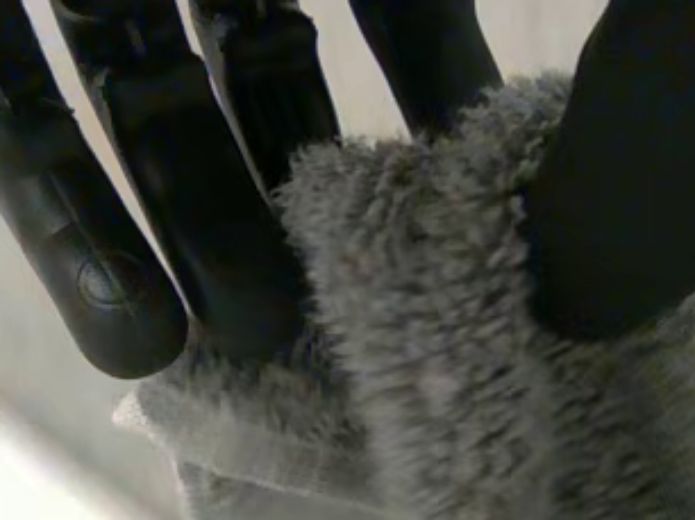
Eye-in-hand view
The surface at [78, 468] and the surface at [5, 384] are 66 millimeters apart.
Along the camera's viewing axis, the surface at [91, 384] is 523 millimeters out.
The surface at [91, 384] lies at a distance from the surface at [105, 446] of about 38 millimeters.
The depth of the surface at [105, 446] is 525 millimeters.
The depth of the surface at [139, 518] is 518 millimeters.
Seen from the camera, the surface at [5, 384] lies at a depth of 526 millimeters.
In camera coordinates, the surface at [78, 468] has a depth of 522 millimeters.
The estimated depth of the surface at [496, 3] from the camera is 518 millimeters.
